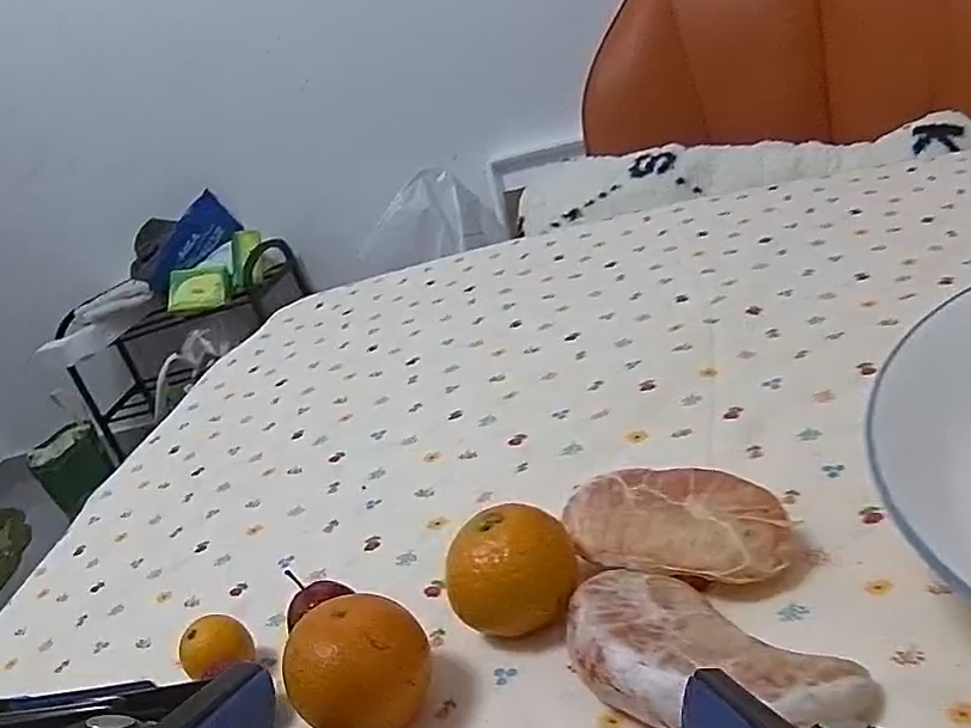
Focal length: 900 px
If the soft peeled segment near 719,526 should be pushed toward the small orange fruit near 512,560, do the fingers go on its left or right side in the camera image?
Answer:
right
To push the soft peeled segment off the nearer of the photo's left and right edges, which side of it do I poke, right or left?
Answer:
left
